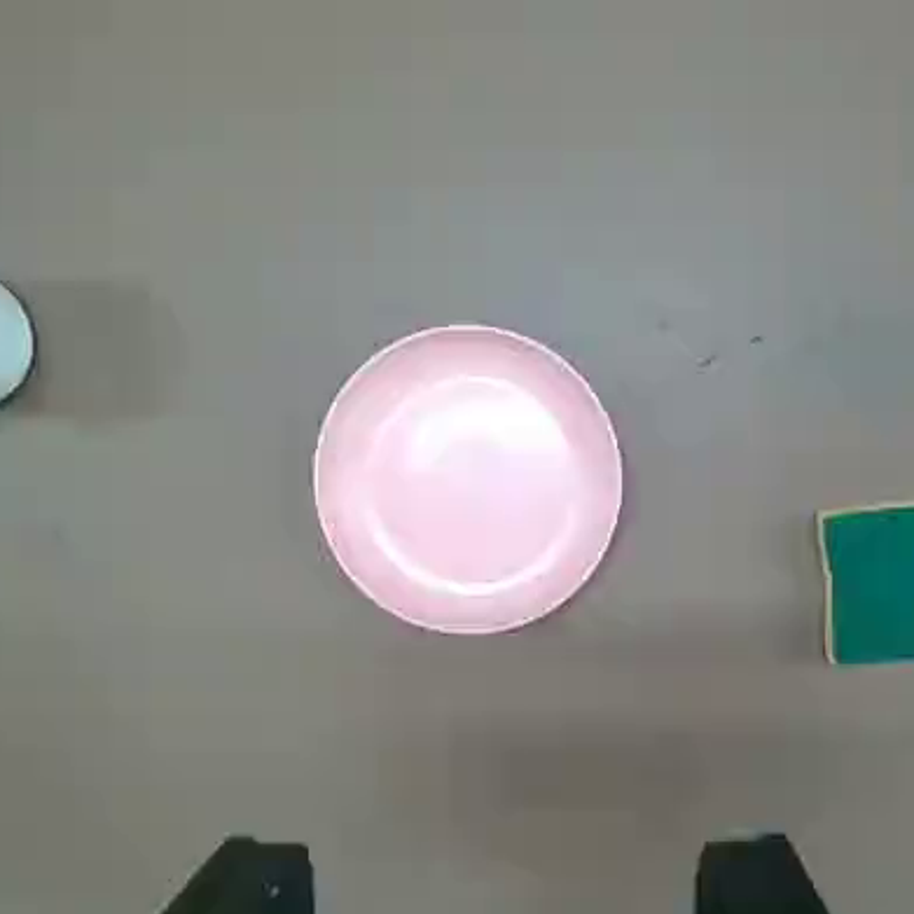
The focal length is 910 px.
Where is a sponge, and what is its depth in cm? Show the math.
Location: (875, 548)
Edges: (872, 505), (885, 661)
Size in pixels = sqrt((885 - 872)**2 + (661 - 505)**2) = 157 px
Real size ~ 10.2 cm
Depth = focal length * real size / size in pixels = 910 * 10.2 / 157 = 59.1 cm
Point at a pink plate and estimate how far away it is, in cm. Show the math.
Location: (471, 466)
Edges: (314, 479), (620, 479)
Size in pixels = 620 - 314 = 306 px
Real size ~ 19.8 cm
Depth = focal length * real size / size in pixels = 910 * 19.8 / 306 = 58.9 cm
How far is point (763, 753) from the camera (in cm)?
62.3
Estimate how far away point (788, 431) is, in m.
0.595
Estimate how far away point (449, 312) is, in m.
0.590
